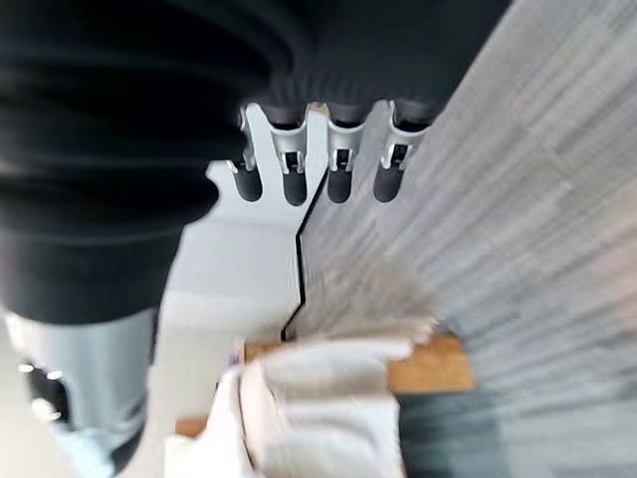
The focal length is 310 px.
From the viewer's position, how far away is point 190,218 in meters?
0.070

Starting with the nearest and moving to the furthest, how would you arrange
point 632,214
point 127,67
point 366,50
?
point 127,67 < point 366,50 < point 632,214

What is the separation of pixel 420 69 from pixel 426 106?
1.7 centimetres

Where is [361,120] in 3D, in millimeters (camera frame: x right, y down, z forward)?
(26, -59, 140)

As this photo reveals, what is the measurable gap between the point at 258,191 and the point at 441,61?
0.118 meters

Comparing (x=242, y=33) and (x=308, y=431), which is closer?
(x=242, y=33)

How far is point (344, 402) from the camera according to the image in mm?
587

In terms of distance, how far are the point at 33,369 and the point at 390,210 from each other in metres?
0.970

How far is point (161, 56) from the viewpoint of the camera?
0.173 ft

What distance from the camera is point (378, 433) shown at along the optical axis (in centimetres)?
57.4

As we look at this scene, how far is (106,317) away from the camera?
0.242 feet

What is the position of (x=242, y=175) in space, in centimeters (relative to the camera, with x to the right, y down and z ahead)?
(-3.1, -4.0, 16.0)

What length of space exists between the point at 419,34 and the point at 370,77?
1.4 centimetres

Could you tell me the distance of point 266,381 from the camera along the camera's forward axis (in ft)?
2.033

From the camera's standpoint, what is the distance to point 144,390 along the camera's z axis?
0.379 feet

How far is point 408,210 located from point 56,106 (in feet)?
3.035

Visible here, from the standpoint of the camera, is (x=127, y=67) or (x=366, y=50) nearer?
(x=127, y=67)

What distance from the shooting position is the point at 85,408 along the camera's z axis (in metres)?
0.101

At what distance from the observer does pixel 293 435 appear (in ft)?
1.834

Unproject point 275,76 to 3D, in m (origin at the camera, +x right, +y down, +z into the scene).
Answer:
(-0.006, -0.041, 0.072)

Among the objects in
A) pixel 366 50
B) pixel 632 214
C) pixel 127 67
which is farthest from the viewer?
pixel 632 214

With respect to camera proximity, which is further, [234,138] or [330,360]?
[330,360]

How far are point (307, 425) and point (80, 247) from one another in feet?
1.950
